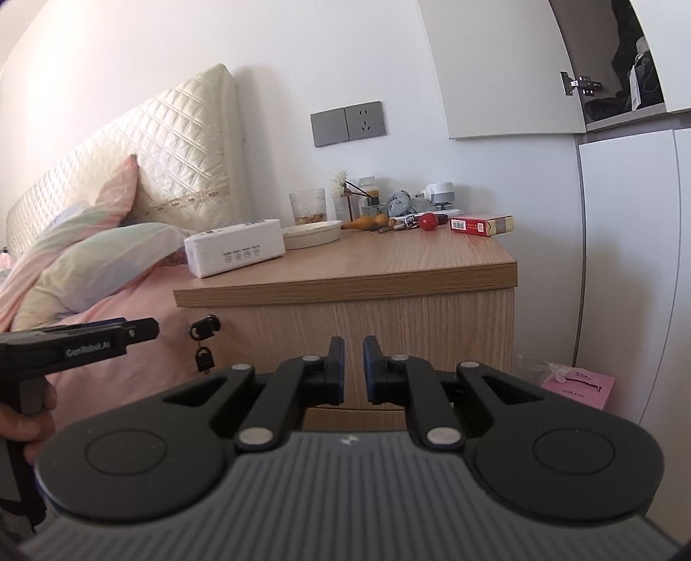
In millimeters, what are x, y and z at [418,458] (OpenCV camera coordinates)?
(12, 35, 50)

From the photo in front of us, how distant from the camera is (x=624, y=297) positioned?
475mm

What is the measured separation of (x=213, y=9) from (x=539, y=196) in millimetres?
1070

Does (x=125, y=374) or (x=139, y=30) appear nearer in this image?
(x=125, y=374)

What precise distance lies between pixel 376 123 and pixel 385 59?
169 millimetres

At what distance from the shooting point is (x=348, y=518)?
0.121ft

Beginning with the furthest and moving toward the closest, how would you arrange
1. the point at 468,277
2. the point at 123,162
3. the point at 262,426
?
the point at 123,162 → the point at 468,277 → the point at 262,426

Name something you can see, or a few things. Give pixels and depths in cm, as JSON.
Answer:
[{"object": "pink box", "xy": [579, 386], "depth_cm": 50.0}, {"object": "shallow dish", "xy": [311, 233], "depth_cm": 53.0}, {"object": "red box", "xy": [480, 225], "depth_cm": 40.3}, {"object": "wooden nightstand drawer", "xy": [389, 328], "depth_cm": 32.3}, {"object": "black key", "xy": [203, 332], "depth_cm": 36.3}, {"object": "red ball", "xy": [429, 220], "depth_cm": 51.1}]

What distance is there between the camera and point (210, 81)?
65.6 cm

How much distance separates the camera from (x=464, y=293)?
0.294 meters

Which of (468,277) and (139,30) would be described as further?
(139,30)

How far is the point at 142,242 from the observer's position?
486 millimetres

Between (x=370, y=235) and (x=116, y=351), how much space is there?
45.7cm

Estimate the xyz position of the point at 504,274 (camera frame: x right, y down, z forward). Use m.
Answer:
(0.143, 0.007, 0.275)

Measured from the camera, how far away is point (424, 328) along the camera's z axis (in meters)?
0.314

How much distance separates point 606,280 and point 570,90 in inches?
17.71

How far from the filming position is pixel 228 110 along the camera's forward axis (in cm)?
69.3

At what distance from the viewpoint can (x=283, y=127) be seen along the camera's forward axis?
747mm
